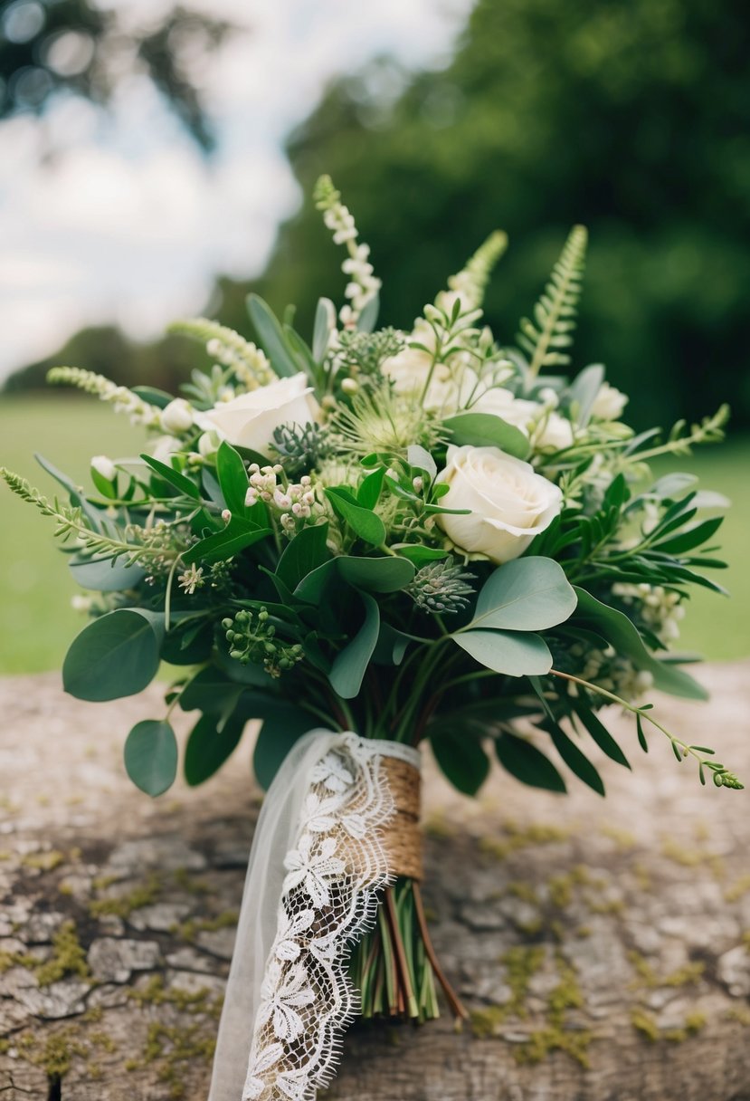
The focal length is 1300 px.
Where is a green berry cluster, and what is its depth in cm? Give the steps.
Pixel: (260, 642)
Edge pixels: (224, 619), (294, 665)
Size in pixels = √((294 - 224)² + (665 - 619)²) = 84 px
True size ≈ 4.0 cm
Distance = focal length · true size / size in pixels = 1300 · 4.0 / 84 = 61.9 cm
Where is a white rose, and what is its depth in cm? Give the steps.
Pixel: (495, 502)
Edge pixels: (444, 469), (542, 531)
Size in pixels = √((542 - 444)² + (531 - 469)²) = 116 px
True size ≈ 5.7 cm
Distance = focal length · true size / size in pixels = 1300 · 5.7 / 116 = 63.9 cm
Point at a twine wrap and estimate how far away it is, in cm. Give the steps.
Pixel: (403, 819)
Edge pixels: (398, 758), (406, 876)
Size in pixels = √((406 - 398)² + (876 - 758)²) = 118 px
True size ≈ 6.3 cm
Distance = focal length · true size / size in pixels = 1300 · 6.3 / 118 = 69.4 cm
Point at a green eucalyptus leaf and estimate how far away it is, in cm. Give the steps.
Pixel: (634, 646)
Edge pixels: (575, 590), (707, 698)
Size in pixels = √((707 - 575)² + (698 - 590)²) = 171 px
True size ≈ 8.8 cm
Distance = focal length · true size / size in pixels = 1300 · 8.8 / 171 = 66.9 cm
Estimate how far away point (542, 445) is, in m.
0.712
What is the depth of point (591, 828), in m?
0.899
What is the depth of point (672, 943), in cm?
80.8
